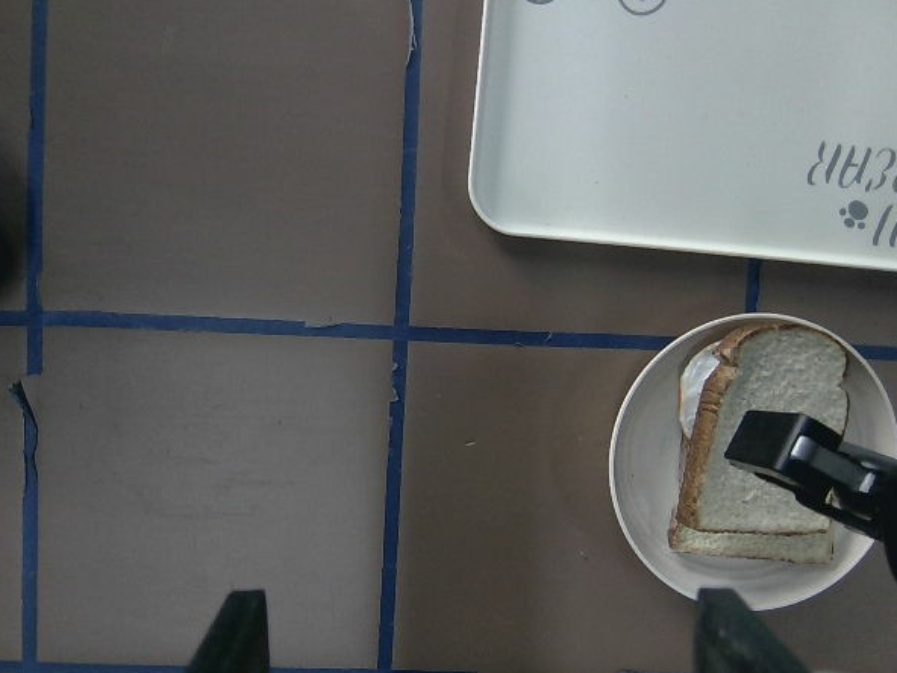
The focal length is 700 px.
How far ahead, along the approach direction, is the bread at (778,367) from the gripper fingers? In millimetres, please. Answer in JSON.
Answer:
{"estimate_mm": 282}
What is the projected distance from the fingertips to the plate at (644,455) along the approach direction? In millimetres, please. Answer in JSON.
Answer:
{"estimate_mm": 318}
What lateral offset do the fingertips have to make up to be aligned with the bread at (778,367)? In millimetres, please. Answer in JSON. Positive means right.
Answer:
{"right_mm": 207}
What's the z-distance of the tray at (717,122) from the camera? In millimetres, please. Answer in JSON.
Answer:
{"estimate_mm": 473}
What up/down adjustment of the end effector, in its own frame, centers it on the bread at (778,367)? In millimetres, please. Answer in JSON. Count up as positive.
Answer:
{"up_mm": 19}
